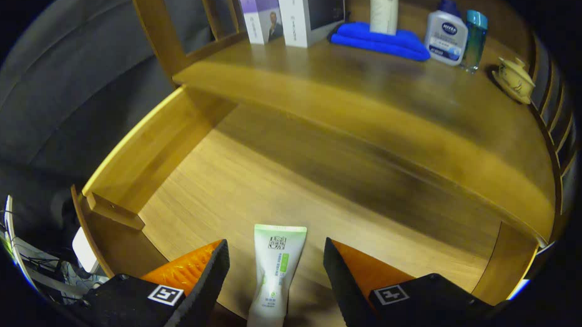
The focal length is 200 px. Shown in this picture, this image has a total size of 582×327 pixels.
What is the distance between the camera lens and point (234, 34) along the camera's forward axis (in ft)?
0.876

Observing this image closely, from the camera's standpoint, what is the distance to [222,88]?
0.618 ft

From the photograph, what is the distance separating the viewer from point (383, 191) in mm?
231

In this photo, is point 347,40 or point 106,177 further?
point 347,40

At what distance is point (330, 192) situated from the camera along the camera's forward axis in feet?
0.779

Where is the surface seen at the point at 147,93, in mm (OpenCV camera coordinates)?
(-562, -319, 618)

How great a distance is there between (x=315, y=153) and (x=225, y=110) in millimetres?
174

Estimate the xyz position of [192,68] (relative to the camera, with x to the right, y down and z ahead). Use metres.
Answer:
(-0.136, -0.155, 0.234)

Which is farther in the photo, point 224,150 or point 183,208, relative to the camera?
point 224,150

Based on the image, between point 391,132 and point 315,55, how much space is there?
0.157 meters

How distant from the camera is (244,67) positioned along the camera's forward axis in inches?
8.29

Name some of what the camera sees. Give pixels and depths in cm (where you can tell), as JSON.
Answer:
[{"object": "folded blue cloth", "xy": [378, 42], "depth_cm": 20.8}, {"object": "teal bottle", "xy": [476, 40]}, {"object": "wooden drawer", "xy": [157, 136], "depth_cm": 23.0}, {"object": "small lidded cup", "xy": [516, 79]}, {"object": "countertop", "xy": [376, 99], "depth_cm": 15.4}]

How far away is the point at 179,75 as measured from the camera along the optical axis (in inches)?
8.90

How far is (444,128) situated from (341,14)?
29.4 cm

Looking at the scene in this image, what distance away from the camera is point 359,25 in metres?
0.253

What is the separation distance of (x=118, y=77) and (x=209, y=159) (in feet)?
2.141

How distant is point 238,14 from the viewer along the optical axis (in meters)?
0.237

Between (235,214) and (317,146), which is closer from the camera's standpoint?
(235,214)
